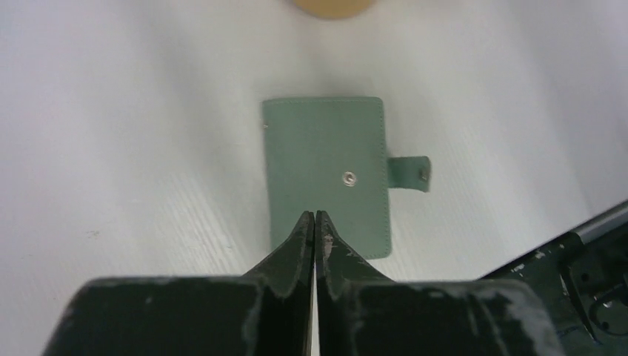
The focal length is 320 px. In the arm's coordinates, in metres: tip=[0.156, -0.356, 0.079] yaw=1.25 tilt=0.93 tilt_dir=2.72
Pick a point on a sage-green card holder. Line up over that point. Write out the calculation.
Sage-green card holder: at (332, 172)
Spot straight below the gripper: (303, 210)
Gap right in the picture ~ 0.018 m
Gap up in the picture ~ 0.025 m
Picture right, in the arm's axes = (cos(yaw), sin(yaw)) = (cos(1.25), sin(1.25)) = (0.315, 0.949)
Picture up, in the arm's axes = (-sin(yaw), cos(yaw)) = (-0.949, 0.315)
Move = gap right * picture right + gap up * picture up = 0.018 * (0.315, 0.949) + 0.025 * (-0.949, 0.315) = (-0.018, 0.025) m
New position = tip + move = (0.156, -0.356) + (-0.018, 0.025) = (0.138, -0.331) m
Length of the move = sqrt((-0.018)**2 + 0.025**2) = 0.031 m
Lined up to begin with (within 0.02 m)? 0.031 >= 0.02, so no
